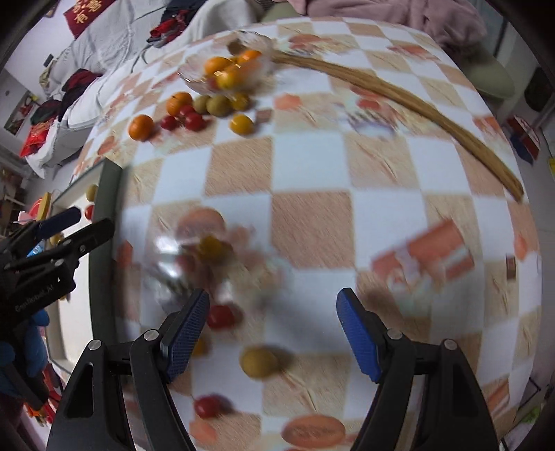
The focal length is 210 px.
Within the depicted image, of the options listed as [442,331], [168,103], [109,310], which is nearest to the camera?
[442,331]

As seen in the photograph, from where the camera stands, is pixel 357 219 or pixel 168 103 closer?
pixel 357 219

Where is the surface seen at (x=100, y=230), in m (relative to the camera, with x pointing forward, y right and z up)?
(0.127, -0.134, 0.005)

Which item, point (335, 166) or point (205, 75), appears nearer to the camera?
point (335, 166)

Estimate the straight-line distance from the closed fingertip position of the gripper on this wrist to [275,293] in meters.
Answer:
0.028

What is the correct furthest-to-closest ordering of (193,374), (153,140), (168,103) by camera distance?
1. (153,140)
2. (168,103)
3. (193,374)

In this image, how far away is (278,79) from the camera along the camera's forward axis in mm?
216

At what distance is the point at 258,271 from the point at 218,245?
0.037 meters

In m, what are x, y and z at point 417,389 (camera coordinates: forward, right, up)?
(0.110, 0.120, -0.126)

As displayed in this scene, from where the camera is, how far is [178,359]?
7.0 centimetres

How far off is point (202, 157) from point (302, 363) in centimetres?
21.3

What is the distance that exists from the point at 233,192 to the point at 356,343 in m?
0.153

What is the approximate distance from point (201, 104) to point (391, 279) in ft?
0.866

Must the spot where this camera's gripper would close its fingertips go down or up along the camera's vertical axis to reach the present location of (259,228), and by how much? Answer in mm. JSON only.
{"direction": "up", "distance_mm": 43}

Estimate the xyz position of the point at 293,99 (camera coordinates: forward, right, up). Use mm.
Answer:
(201, 24, 154)

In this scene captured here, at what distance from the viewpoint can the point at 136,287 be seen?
0.185 metres

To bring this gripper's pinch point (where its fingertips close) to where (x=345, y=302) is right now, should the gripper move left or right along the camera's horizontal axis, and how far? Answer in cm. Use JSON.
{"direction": "right", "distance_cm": 3.7}

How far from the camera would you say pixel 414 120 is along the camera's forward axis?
16.6 centimetres

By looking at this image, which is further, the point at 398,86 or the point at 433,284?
the point at 398,86

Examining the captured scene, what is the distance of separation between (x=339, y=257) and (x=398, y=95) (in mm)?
194

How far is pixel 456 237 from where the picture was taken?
133mm

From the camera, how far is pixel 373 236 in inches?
5.95

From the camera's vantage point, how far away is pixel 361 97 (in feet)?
0.608

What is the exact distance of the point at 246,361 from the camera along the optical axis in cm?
12.9

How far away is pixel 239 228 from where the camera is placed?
17.6 cm

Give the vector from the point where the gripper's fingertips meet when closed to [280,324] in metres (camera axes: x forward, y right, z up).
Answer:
(0.021, 0.005, -0.029)
